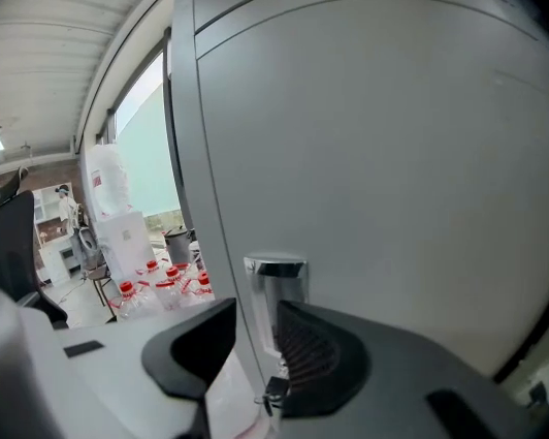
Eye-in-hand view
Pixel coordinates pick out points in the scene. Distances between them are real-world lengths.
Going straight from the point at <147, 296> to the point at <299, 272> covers 905 mm.
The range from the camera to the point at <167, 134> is 966 mm.
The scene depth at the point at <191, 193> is 105 mm.
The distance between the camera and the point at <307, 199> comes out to 85 mm.
